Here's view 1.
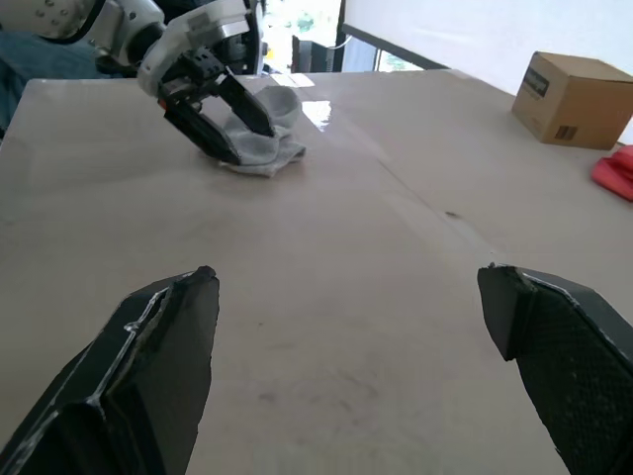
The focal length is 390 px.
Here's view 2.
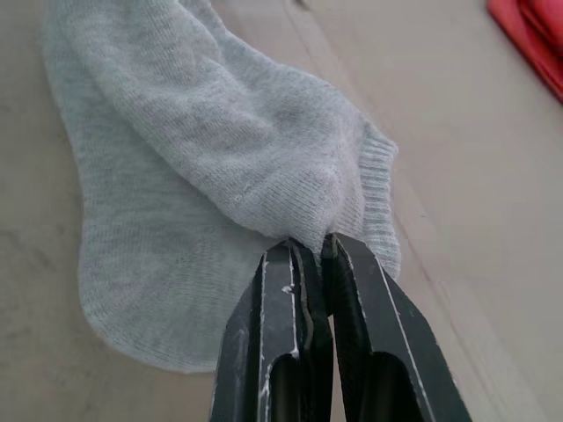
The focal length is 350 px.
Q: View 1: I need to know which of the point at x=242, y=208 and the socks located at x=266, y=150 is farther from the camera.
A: The socks located at x=266, y=150 is deeper.
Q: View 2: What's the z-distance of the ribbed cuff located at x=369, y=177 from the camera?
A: The depth is 5.4 inches.
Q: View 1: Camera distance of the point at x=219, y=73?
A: Looks like 14.7 inches.
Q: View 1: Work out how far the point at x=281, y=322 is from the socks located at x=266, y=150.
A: I'd say 8.7 inches.
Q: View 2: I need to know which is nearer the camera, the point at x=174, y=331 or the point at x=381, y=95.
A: Should be the point at x=174, y=331.
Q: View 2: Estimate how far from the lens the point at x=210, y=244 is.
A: Somewhere near 4.4 inches.
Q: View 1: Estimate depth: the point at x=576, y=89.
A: Estimated at 20.1 inches.
